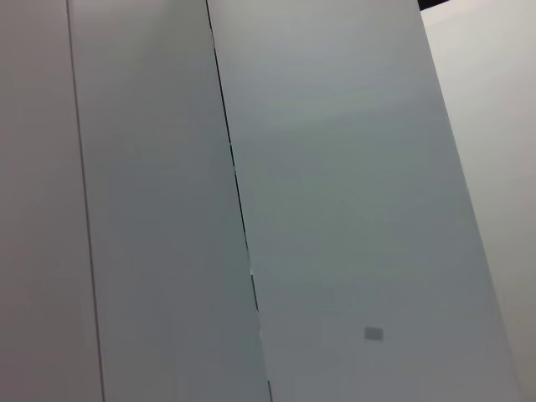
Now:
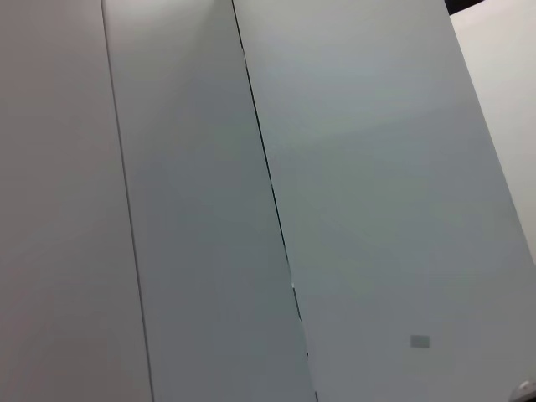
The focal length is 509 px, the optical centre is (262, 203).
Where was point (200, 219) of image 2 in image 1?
[160, 203]
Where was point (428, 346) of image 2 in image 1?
[381, 338]
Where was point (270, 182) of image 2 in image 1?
[234, 168]
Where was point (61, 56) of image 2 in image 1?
[19, 23]
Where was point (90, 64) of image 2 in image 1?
[49, 34]
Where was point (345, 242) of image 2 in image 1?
[305, 233]
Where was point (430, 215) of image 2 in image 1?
[390, 210]
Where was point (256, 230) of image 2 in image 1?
[217, 217]
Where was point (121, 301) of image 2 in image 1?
[73, 284]
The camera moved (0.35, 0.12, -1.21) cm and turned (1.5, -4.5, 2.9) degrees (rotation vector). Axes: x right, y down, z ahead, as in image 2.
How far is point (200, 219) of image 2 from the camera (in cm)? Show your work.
Match in image 1: (160, 203)
Lens distortion: small
With the camera's turn undone = (160, 203) rotated by (-1.5, 4.5, -2.9) degrees = (201, 220)
Shift in x = 201 − 200 = 1 px, too small to triangulate
Estimated depth ≈ 77.5 cm
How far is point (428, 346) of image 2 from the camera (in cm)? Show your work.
Match in image 1: (381, 338)
Lens distortion: small
With the camera's turn undone = (381, 338) rotated by (-1.5, 4.5, -2.9) degrees = (432, 348)
Shift in x = 432 − 428 = 4 px, too small to triangulate
Estimated depth ≈ 85.6 cm
